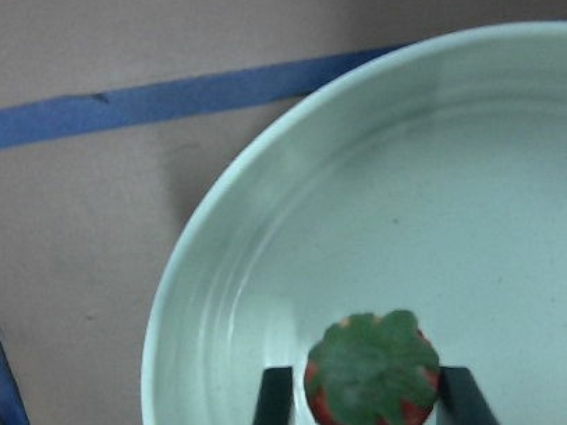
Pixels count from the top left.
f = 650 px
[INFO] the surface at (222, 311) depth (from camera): 6.9 inches.
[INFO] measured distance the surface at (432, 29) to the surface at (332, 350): 3.4 inches.
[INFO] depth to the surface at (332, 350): 6.0 inches.
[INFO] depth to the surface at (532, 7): 6.6 inches.
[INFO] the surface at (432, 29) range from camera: 6.7 inches.
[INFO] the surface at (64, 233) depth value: 7.3 inches.
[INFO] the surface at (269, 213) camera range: 6.6 inches.
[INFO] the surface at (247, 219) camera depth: 6.5 inches.
